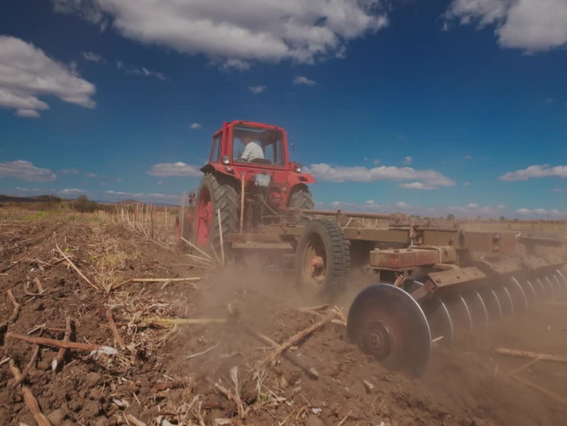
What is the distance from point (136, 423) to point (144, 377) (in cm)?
45

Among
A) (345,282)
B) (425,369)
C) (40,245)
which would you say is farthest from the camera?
(40,245)

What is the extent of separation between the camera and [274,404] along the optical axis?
229cm

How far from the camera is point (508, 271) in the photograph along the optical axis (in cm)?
373

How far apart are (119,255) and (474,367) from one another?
4.63 m

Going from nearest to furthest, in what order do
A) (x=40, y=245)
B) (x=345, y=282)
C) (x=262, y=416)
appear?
(x=262, y=416) < (x=345, y=282) < (x=40, y=245)

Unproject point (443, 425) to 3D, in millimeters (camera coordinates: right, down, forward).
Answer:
(955, 1261, 2170)

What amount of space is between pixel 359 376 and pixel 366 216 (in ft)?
7.69

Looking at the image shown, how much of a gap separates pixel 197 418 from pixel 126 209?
44.5ft

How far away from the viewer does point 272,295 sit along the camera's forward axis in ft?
15.9

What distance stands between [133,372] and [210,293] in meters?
1.61

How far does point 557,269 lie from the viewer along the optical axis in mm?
5052

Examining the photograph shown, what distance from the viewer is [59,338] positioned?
2958 millimetres

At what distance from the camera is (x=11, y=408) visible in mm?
2231

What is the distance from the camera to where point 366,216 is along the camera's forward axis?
15.2 ft

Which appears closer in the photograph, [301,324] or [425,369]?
[425,369]

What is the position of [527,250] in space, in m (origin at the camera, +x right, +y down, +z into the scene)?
(3.33, 0.51, 4.87)

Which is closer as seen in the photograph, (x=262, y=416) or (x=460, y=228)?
(x=262, y=416)

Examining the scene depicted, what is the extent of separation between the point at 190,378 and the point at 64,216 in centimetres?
2086

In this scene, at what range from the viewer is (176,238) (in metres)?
9.63

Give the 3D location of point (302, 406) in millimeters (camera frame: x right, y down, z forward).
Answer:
(120, 1162, 2288)

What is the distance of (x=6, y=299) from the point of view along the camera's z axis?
3694mm

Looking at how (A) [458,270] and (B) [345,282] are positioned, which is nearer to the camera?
(A) [458,270]
